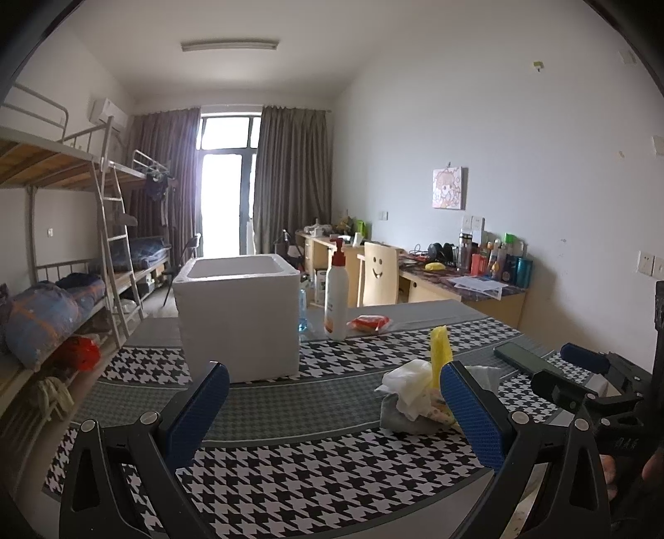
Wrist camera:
How far from the camera would you say the spot at (507, 178) is?
I'd say 1.10 m.
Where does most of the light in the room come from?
The bright glass door or window at the back.
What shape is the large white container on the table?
It is a boxy, roughly rectangular block with slightly rounded corners.
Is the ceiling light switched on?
No, it looks off.
Depth of the white foam box at (239, 319) from the viewer?
About 0.32 m from the camera.
Tell me how far into the scene the spot at (443, 280) sits, measured from the camera.
The camera is 1.08 m from the spot at (443, 280).
